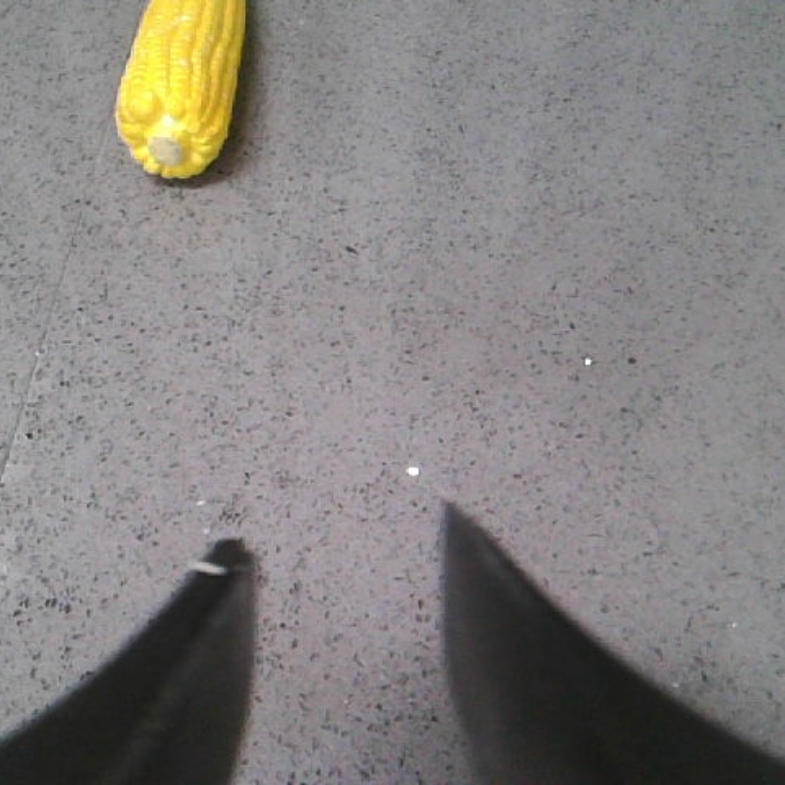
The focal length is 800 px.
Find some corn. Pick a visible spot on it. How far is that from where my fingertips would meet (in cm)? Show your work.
Where the fingertips would meet: at (358, 594), depth ≈ 11.7 cm
Corn: at (182, 69), depth ≈ 35.2 cm
Forward = object depth − fingertip depth = 35.2 − 11.7 = 23.5 cm
Right of the fingertips ≈ -7.1 cm
Down from the fingertips ≈ -16.4 cm
Total distance = √(forward² + right² + down²) = √(23.5² + (-7.1)² + (-16.4)²) = 29.5 cm
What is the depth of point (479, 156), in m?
0.389
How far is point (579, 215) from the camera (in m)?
0.367
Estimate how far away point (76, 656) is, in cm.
25.5
